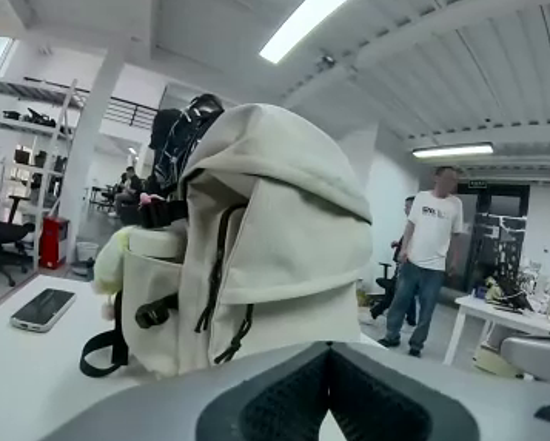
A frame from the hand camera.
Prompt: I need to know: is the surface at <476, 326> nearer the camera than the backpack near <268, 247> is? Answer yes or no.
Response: no

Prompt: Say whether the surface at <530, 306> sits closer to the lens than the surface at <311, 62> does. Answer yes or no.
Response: yes

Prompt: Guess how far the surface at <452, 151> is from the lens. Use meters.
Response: approximately 2.48 m

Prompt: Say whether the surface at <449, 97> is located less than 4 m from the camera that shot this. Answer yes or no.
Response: yes

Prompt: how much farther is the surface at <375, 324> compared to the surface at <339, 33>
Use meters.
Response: approximately 0.56 m

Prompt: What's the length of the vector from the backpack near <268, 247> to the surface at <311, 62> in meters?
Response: approximately 2.86 m

